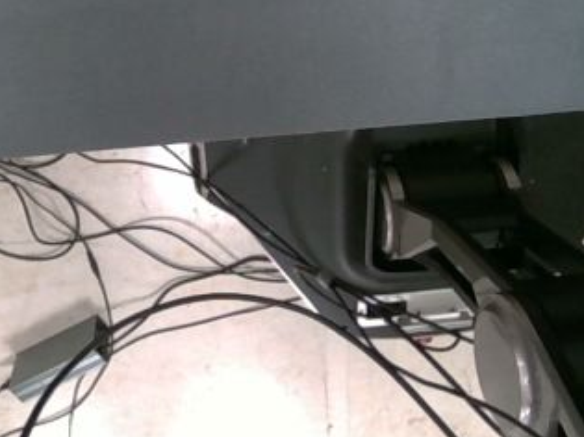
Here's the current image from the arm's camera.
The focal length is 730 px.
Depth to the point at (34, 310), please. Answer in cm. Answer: 140.5 centimetres.
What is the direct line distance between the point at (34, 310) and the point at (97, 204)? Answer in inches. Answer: 11.2 inches.
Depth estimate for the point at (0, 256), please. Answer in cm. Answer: 132.3 centimetres.
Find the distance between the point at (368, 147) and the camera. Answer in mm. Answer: 967 millimetres.
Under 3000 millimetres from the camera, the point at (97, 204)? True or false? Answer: True.
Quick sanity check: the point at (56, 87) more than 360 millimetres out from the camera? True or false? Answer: False.
